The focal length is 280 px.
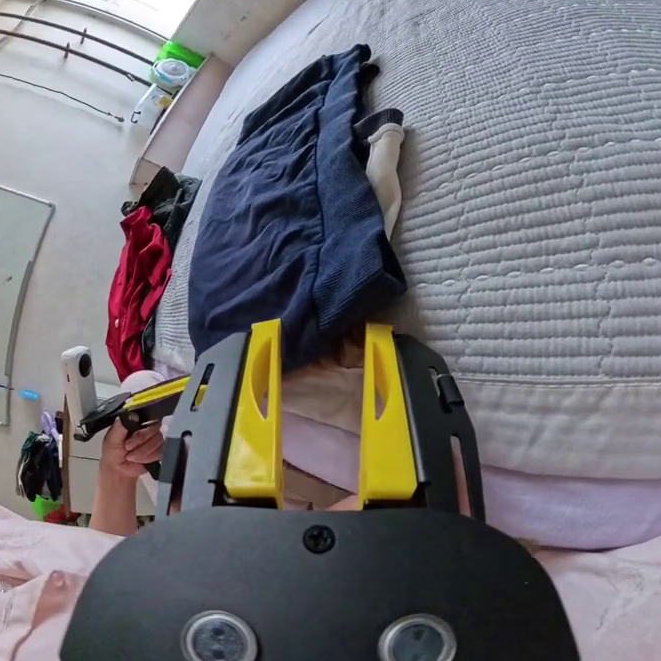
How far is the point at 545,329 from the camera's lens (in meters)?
0.106

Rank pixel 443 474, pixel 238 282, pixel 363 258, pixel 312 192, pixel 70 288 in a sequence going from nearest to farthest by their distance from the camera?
pixel 443 474
pixel 363 258
pixel 312 192
pixel 238 282
pixel 70 288

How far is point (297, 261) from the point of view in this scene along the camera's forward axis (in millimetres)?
192

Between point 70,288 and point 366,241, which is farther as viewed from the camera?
point 70,288

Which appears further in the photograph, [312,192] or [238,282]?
[238,282]

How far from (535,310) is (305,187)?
192 mm

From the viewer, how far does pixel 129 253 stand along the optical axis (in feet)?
2.556

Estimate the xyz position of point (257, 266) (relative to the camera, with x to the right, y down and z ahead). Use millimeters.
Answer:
(-64, -56, 237)

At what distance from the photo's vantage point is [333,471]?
0.188 m

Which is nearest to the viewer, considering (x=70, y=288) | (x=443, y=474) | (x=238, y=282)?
(x=443, y=474)

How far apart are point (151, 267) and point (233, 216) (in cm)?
49.8

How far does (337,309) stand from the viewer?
152 mm

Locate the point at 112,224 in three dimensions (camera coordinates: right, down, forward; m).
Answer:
(-1.261, -0.605, 1.253)

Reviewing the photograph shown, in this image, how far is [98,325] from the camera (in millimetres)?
1220

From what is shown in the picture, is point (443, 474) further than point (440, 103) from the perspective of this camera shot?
No

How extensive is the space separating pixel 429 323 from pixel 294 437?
14.0 centimetres

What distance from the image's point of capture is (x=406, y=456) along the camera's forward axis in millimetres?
68

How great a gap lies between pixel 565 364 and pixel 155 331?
73.4cm

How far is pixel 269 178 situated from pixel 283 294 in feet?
0.475

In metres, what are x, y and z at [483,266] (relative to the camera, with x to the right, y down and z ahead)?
(0.081, -0.033, 0.133)

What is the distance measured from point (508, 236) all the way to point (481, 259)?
0.019 meters

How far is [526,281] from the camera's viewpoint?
0.116 metres

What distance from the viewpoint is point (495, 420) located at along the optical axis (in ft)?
0.381
